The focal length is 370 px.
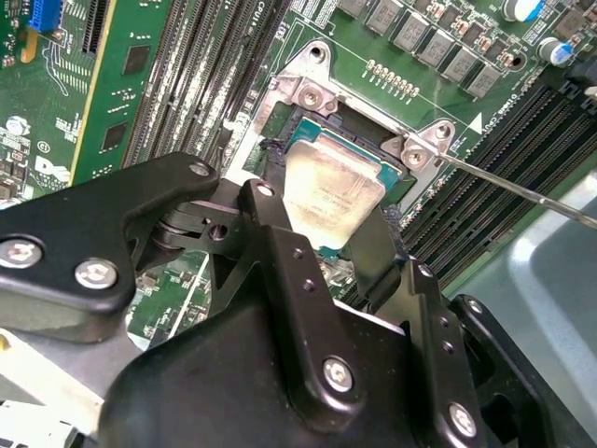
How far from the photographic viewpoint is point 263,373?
0.063 meters

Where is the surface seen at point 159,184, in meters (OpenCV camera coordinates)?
(-0.034, -0.009, 0.092)

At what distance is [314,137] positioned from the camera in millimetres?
139

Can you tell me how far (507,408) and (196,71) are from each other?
5.54 inches

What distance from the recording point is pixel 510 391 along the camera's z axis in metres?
0.094

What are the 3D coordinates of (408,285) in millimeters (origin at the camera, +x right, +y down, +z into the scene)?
(33, 19, 109)

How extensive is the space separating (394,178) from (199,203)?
0.081 metres

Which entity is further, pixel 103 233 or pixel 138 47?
pixel 138 47

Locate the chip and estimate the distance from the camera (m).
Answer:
(331, 187), 0.145 m

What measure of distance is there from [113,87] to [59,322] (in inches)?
3.26

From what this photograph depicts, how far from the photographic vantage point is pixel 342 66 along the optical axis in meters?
0.130

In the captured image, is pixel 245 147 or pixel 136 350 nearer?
pixel 136 350

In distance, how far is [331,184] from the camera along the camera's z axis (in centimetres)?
14.5

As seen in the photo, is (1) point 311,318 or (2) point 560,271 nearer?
(1) point 311,318

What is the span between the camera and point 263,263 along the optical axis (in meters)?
0.086

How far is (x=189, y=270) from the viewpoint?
0.624ft

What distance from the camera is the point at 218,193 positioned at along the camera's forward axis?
11.4cm

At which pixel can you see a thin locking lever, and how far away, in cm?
(522, 191), 10.1 cm

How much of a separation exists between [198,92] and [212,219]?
5.7 centimetres
